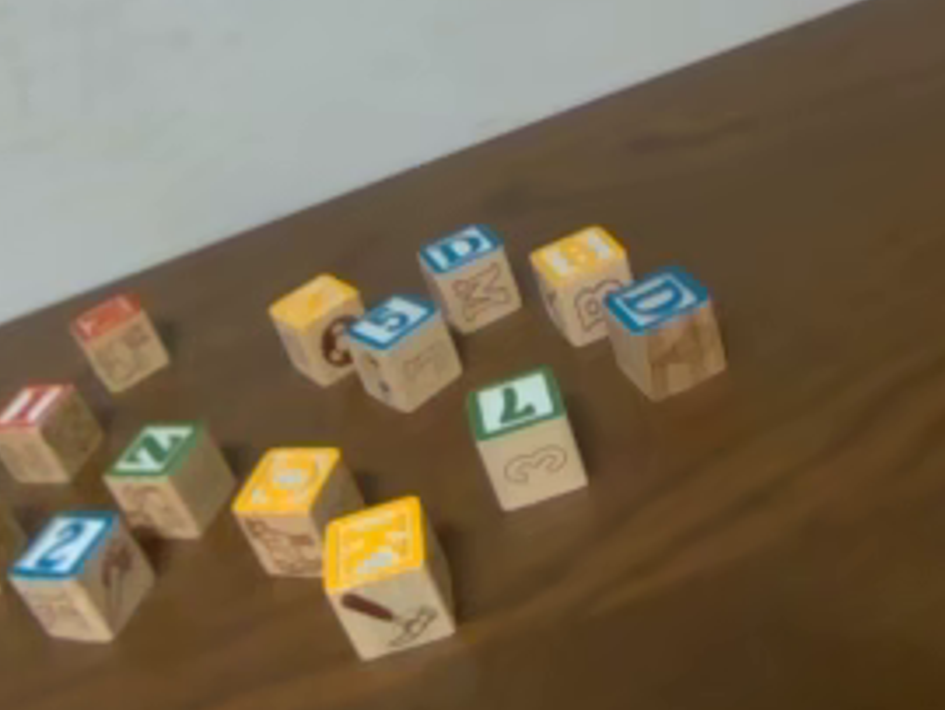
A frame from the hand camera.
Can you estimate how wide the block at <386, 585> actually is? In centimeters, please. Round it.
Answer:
Approx. 3 centimeters.
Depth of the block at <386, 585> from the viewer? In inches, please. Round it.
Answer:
Approx. 13 inches.
